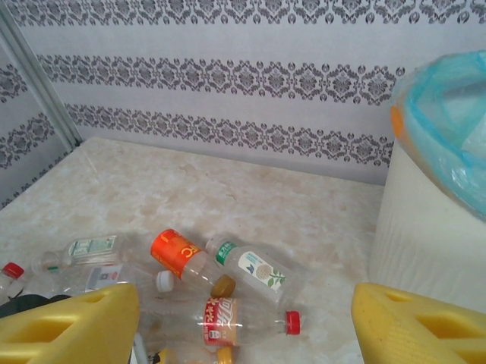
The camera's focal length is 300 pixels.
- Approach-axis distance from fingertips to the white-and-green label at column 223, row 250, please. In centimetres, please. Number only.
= 32.3
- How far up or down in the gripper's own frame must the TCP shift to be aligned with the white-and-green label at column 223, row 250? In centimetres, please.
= 23.5 down
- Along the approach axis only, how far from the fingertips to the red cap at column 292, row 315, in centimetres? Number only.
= 21.6
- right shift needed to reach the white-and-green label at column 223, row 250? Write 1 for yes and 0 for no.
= 0
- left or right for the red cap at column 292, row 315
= right
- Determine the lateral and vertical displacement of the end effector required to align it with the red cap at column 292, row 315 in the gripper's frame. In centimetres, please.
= 6.7 right / 26.0 down
